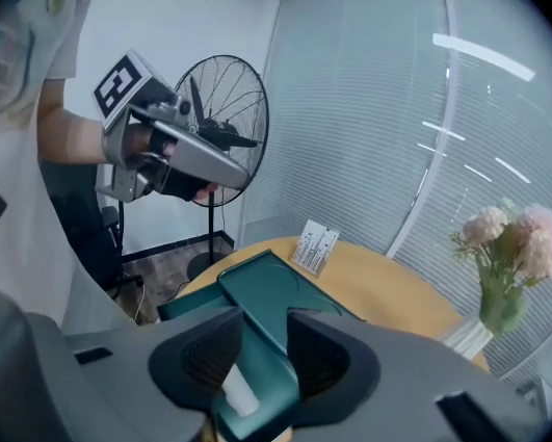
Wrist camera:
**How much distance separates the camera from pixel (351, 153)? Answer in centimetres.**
67.3 cm

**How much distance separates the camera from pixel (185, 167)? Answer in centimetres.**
12.3 cm

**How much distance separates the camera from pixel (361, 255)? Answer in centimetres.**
57.9 cm

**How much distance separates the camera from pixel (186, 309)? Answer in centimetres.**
23.1 cm

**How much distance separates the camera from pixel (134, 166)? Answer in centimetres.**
12.2 cm

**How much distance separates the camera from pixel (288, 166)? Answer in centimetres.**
94.0 cm

